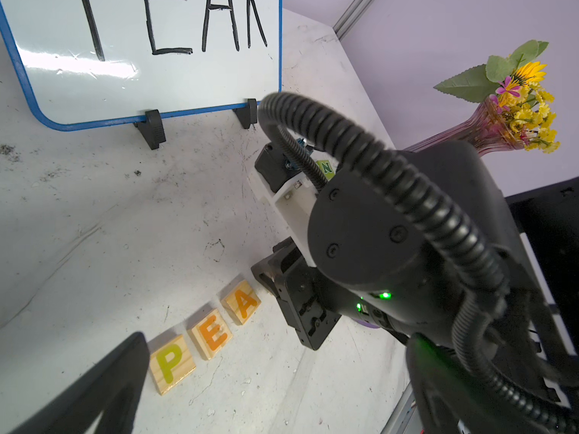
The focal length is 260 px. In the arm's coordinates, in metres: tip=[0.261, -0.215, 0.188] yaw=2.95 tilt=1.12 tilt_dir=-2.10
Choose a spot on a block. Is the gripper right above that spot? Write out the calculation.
Block: pixel (170, 361)
Where the gripper would land: (172, 359)
Offset right in the image ~ -0.001 m
Offset up in the image ~ -0.001 m
Image right, in the arm's axes = (cos(yaw), sin(yaw)) = (cos(2.95), sin(2.95)) = (-0.982, 0.190)
Image up, in the arm's axes = (-sin(yaw), cos(yaw)) = (-0.190, -0.982)
Move = offset right * image right + offset up * image up = -0.001 * (-0.982, 0.190) + (-0.001) * (-0.190, -0.982) = (0.001, 0.001) m
Target = tip + move = (0.261, -0.215) + (0.001, 0.001) = (0.262, -0.214) m
Length of the move = sqrt(0.001**2 + 0.001**2) = 0.001 m
Lined up (within 0.02 m)? 0.001 < 0.02, so yes
